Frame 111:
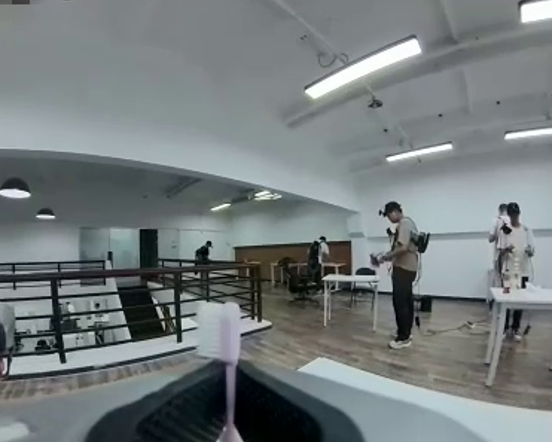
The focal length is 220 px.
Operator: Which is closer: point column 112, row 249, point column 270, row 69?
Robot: point column 270, row 69
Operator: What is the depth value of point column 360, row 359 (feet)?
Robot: 7.0 feet
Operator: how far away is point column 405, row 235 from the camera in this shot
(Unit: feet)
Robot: 8.4 feet
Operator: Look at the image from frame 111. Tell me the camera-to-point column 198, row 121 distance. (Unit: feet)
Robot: 8.9 feet
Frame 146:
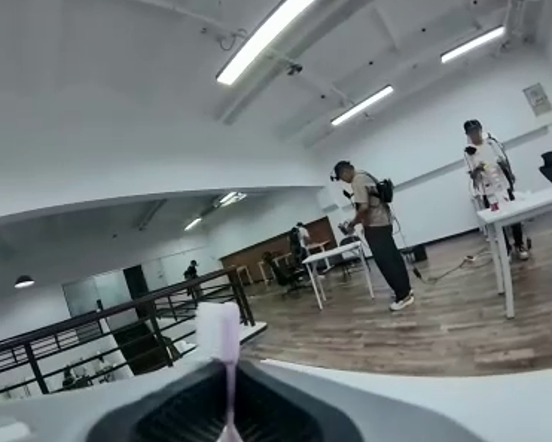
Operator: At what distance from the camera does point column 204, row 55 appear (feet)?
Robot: 8.1 feet
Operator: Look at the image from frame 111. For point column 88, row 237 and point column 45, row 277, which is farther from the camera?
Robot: point column 88, row 237
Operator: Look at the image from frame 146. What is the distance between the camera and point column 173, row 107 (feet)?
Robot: 10.0 feet
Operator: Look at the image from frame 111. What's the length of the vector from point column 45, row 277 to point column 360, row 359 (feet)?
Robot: 10.7 feet
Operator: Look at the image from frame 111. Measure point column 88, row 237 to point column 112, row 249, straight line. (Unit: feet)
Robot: 2.1 feet
